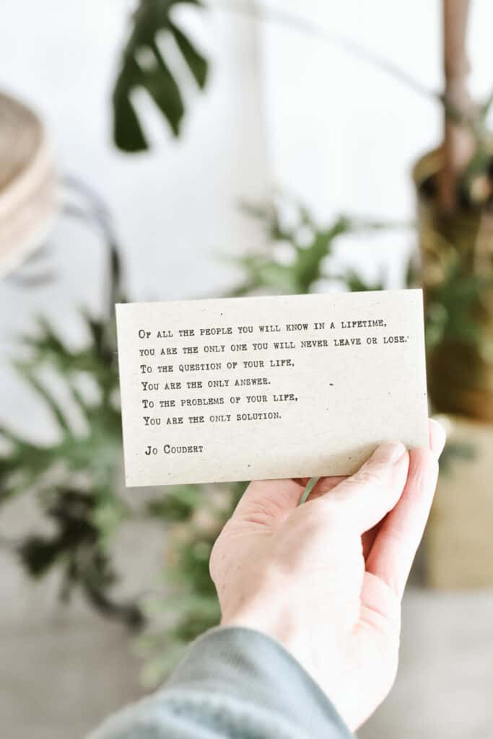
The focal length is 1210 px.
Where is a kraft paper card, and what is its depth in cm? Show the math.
Position in the image: (269, 385)
Endpoints: (123, 403), (424, 367)
Apparent size = sqrt((424 - 123)**2 + (403 - 367)**2) = 303 px
Physical size ~ 12.6 cm
Depth = focal length * physical size / apparent size = 1210 * 12.6 / 303 = 50.3 cm
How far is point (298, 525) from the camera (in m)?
0.494
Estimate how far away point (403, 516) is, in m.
0.525
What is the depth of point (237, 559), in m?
0.507
